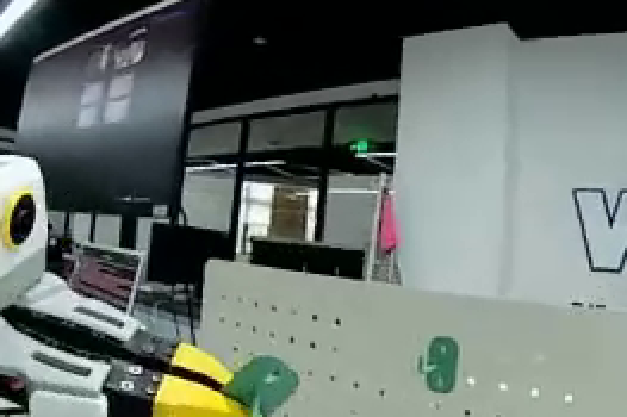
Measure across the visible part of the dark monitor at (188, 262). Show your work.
Actual size ≈ 35.8 cm
Opposite edges: (187, 283), (192, 226)
Size in pixels = sqrt((192 - 187)^2 + (283 - 226)^2) = 57 px
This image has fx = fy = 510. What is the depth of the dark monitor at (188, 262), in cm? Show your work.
Depth = focal length * actual size / size in pixels = 510 * 35.8 / 57 = 320.3 cm
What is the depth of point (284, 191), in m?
4.55
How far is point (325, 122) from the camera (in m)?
4.39
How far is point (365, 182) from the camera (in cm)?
406.7
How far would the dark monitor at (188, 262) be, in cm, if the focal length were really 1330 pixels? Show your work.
Depth = focal length * actual size / size in pixels = 1330 * 35.8 / 57 = 835.3 cm
